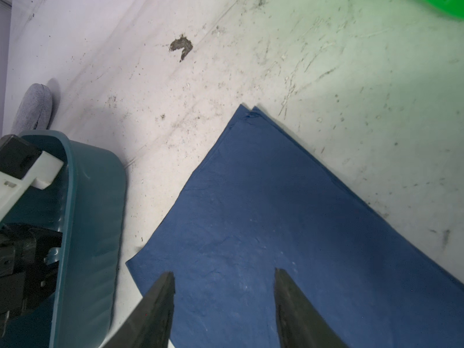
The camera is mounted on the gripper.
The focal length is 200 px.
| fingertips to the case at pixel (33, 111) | 15.3 in |
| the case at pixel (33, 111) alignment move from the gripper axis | 11.6 in to the left / 1.0 in up |
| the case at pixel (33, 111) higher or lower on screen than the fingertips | higher |
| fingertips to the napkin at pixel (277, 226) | 2.8 in |
